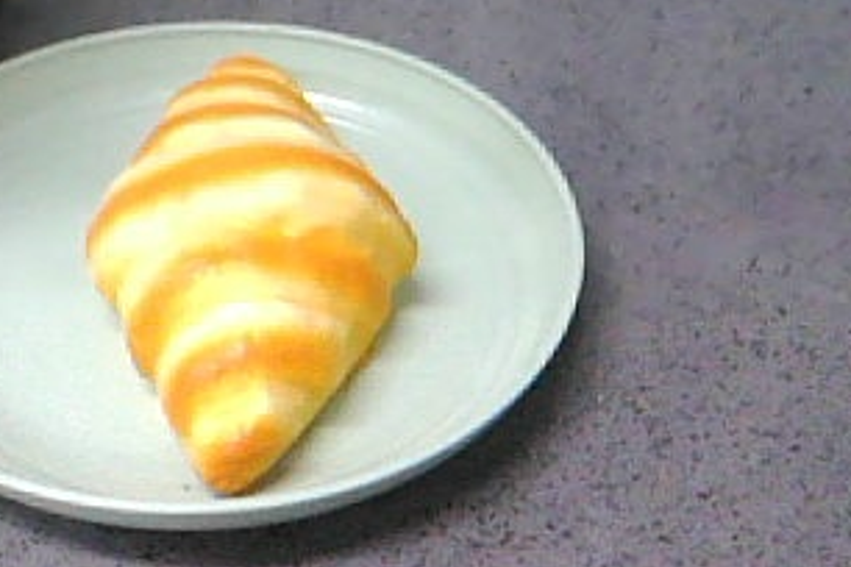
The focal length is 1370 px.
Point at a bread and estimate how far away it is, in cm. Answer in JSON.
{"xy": [248, 248], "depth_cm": 32.6}
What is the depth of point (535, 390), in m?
0.358
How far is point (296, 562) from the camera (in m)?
0.317
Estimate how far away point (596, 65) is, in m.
0.462
